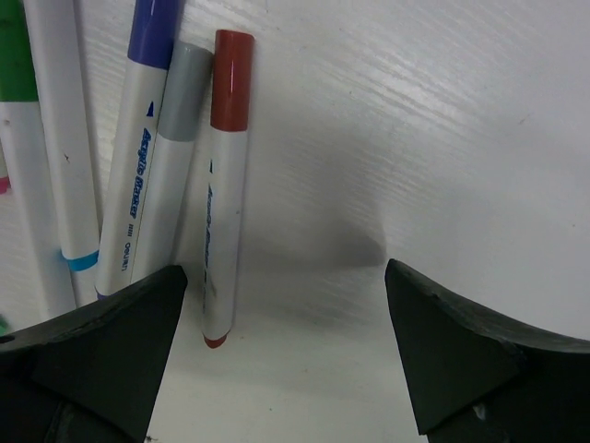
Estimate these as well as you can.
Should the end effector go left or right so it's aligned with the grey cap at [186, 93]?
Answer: left
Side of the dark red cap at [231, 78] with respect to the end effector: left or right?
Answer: left
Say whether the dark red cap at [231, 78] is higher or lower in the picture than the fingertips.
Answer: Higher.
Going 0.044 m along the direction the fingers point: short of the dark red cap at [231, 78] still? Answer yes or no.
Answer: No.
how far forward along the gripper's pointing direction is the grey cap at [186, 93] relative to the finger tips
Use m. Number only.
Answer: 0.03
